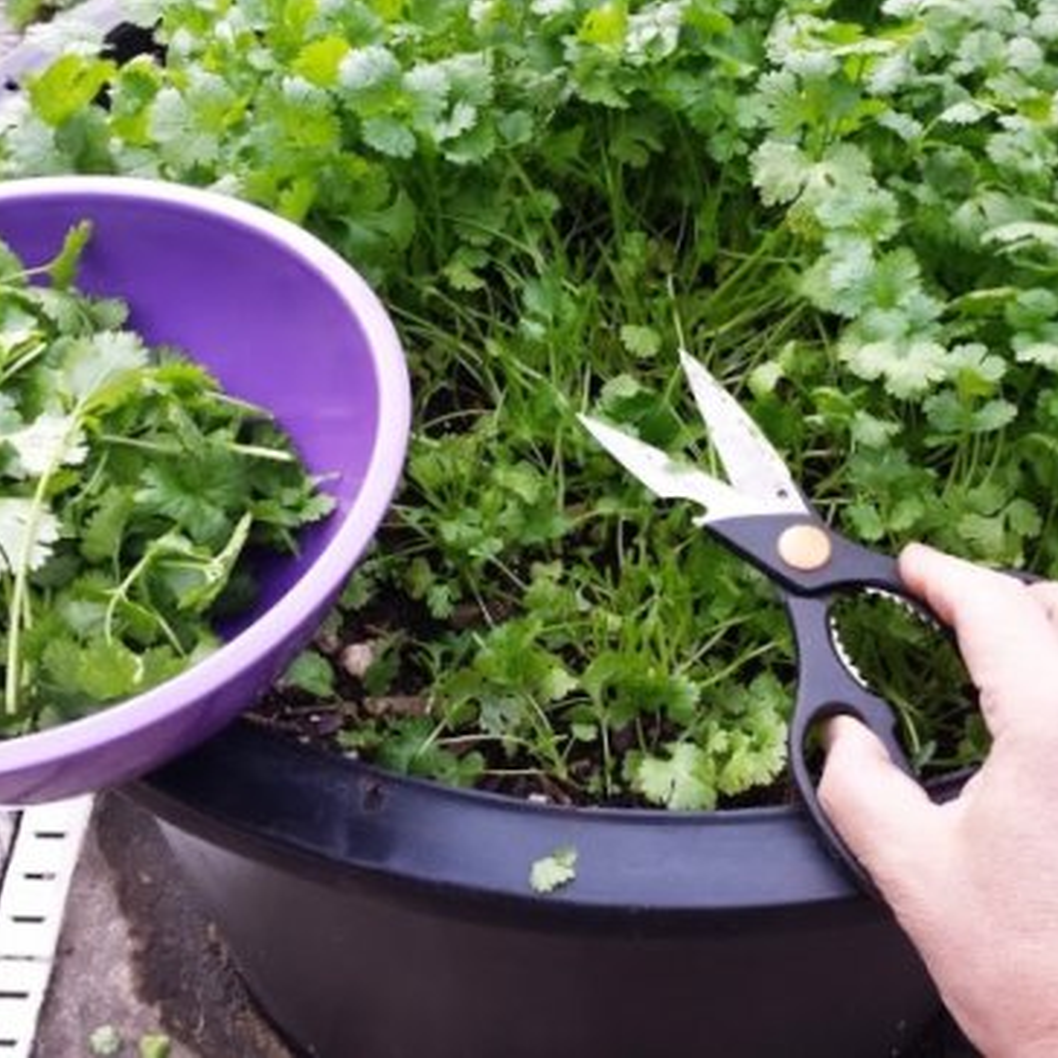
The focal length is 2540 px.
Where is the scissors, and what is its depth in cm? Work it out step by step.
Pixel: (786, 562)
Edges: (681, 353), (873, 887)
Apparent size = √((873 - 681)² + (887 - 353)²) = 567 px
Real size ≈ 17.0 cm
Depth = focal length × real size / apparent size = 2540 × 17.0 / 567 = 76.2 cm
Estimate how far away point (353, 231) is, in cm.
82.6
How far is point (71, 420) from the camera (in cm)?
72.8
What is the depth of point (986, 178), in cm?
82.7
